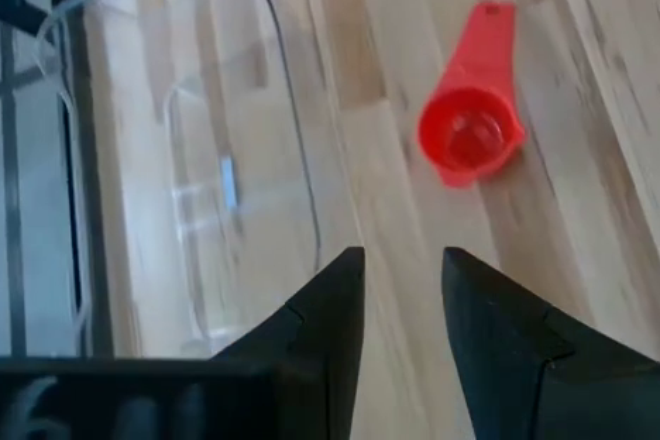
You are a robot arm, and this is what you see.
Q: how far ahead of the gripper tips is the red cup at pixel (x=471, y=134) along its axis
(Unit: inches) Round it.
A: 8 in
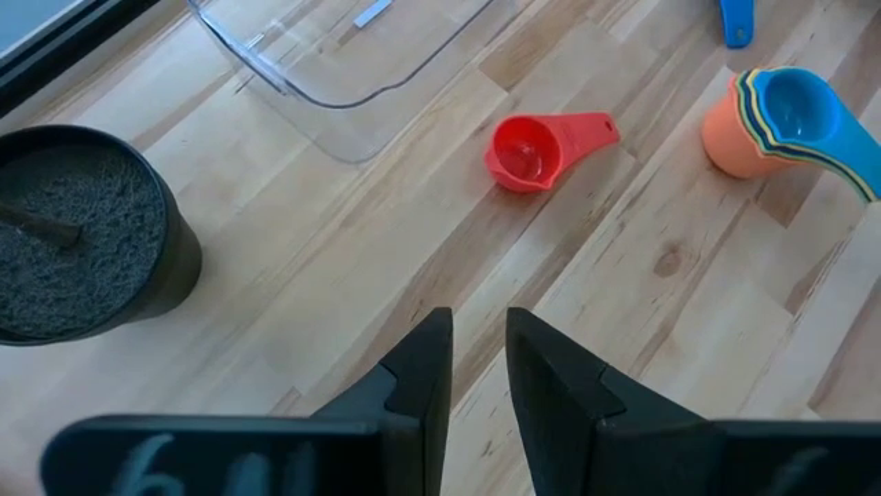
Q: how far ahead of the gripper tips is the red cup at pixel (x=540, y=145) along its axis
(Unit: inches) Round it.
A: 11 in
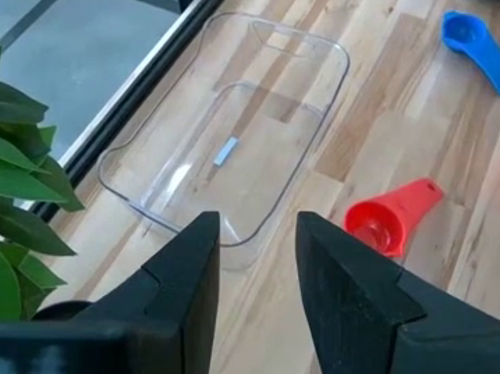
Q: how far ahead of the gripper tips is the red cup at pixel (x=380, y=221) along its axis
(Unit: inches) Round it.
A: 13 in
